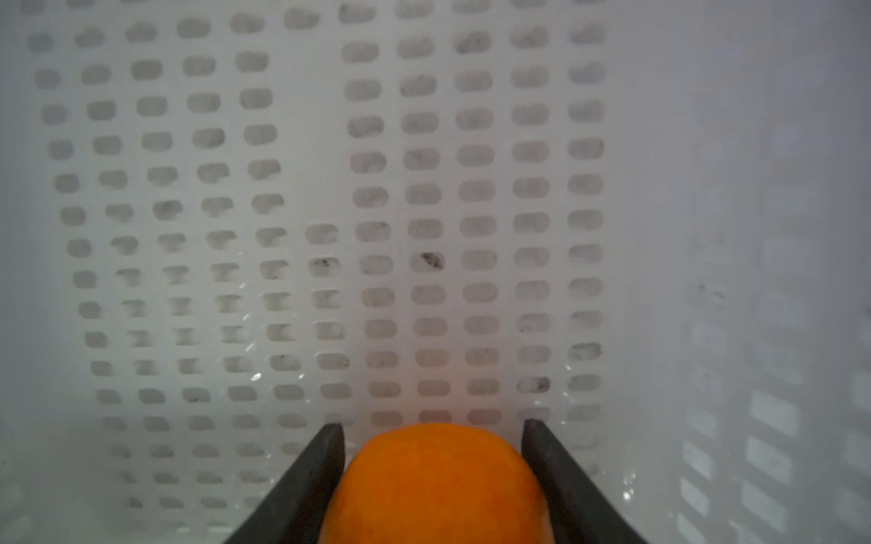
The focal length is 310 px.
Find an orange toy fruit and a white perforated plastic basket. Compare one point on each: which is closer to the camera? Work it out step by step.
Orange toy fruit: pixel (437, 482), depth ≈ 6.8 cm
White perforated plastic basket: pixel (376, 216), depth ≈ 9.0 cm
Depths: 6.8 < 9.0
Closer: orange toy fruit
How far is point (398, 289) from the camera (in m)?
0.09
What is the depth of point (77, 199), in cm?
9.1
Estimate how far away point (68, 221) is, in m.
0.09
